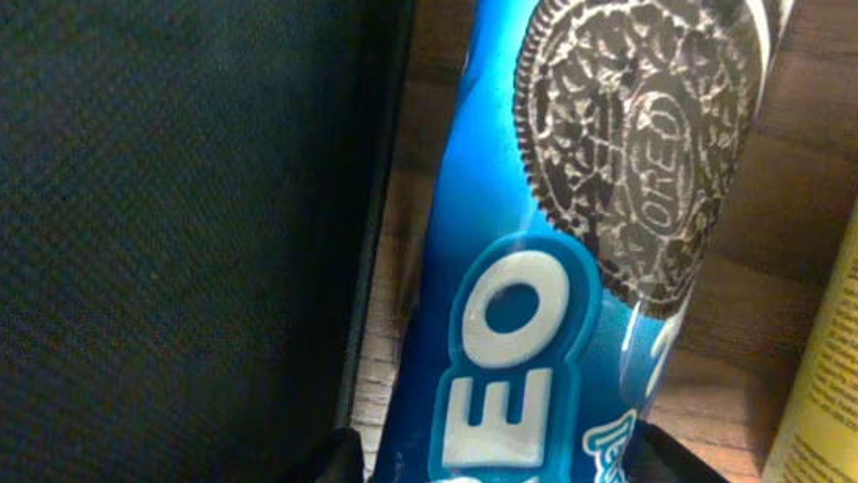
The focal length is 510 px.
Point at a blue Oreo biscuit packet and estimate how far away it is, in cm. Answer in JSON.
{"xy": [612, 85], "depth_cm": 6.7}
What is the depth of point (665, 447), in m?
0.081
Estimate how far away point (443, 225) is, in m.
0.074
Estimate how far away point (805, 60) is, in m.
0.095
